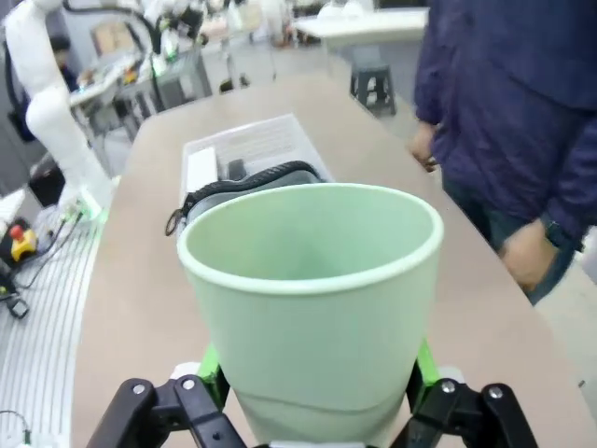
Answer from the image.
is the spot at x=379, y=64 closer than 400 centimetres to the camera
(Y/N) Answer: Y.
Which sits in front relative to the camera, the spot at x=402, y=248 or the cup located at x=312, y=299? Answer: cup located at x=312, y=299
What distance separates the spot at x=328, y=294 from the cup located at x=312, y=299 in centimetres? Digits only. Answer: 0.3
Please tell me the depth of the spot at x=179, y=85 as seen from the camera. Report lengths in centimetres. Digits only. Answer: 245.4
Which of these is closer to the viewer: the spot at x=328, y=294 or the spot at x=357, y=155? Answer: spot at x=328, y=294
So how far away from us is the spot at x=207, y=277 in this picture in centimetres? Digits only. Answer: 7.4
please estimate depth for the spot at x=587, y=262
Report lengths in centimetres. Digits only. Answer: 118.3
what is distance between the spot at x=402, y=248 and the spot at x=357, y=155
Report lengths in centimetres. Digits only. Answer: 52.0
